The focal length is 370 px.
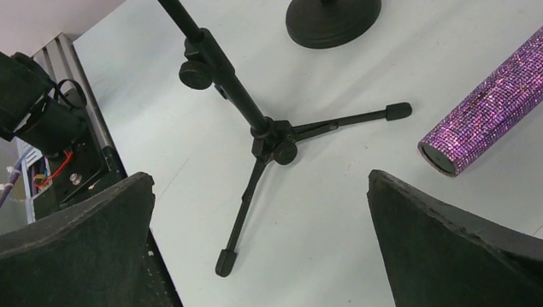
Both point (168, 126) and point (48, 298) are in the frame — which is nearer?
point (48, 298)

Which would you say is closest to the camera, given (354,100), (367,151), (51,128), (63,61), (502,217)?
(502,217)

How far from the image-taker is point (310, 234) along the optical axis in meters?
0.31

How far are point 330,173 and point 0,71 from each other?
353 millimetres

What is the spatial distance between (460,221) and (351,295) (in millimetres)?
197

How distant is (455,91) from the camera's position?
32.0 cm

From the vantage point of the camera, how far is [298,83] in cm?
39.3

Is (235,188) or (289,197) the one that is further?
(235,188)

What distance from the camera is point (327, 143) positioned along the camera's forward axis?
0.34m

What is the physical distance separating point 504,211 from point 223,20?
0.40m

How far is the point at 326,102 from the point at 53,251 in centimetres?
31.5

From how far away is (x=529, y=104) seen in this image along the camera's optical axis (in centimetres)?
26.7

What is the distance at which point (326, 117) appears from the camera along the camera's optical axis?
35.7 centimetres

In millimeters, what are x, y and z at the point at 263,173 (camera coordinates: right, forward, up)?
(-8, 353, -18)

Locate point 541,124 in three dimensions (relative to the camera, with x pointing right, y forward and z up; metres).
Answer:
(0.204, 0.280, 0.022)

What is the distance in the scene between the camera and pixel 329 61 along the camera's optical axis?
0.39 m

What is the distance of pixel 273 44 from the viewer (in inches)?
17.29

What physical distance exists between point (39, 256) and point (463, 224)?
95 mm

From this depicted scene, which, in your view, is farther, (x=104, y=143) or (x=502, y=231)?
(x=104, y=143)

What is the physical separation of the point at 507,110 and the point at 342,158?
5.07 inches

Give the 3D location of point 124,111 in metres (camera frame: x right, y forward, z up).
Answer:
(-0.197, 0.485, 0.056)

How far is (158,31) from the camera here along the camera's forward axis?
555 millimetres

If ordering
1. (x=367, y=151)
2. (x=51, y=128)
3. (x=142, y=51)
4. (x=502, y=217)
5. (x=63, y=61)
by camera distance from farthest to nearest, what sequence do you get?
1. (x=63, y=61)
2. (x=142, y=51)
3. (x=51, y=128)
4. (x=367, y=151)
5. (x=502, y=217)
